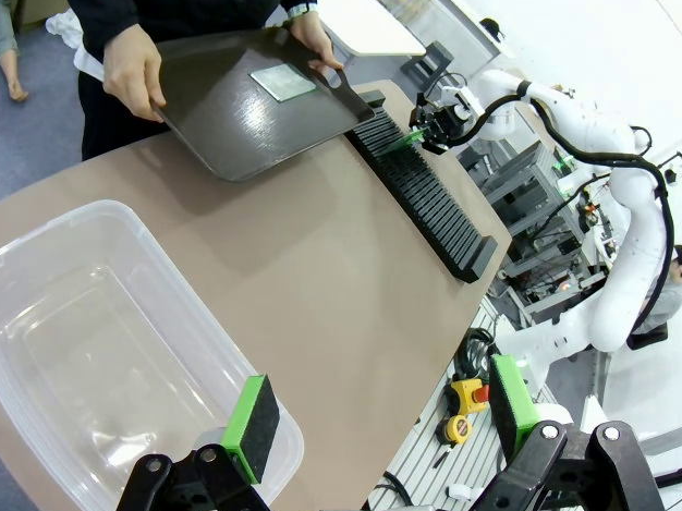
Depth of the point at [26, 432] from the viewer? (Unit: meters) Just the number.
0.208
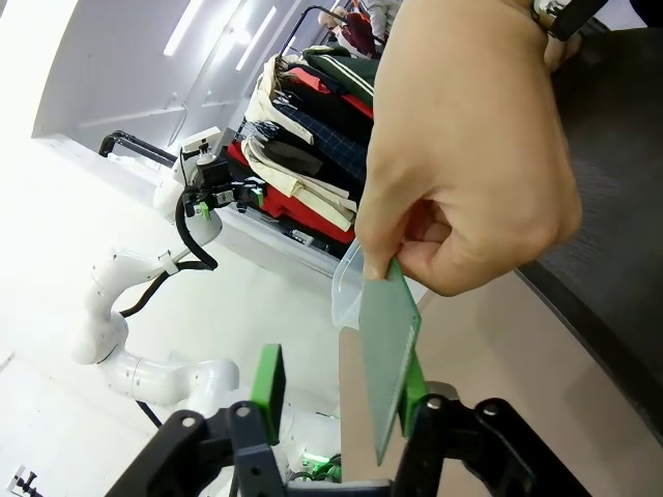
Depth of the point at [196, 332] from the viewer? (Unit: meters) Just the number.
1.959
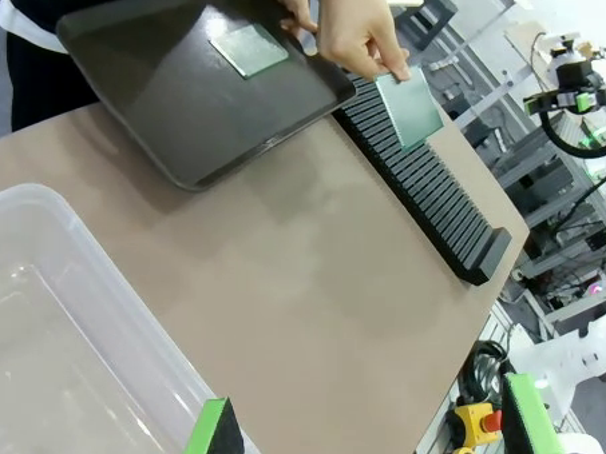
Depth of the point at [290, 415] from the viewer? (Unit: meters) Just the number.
0.501
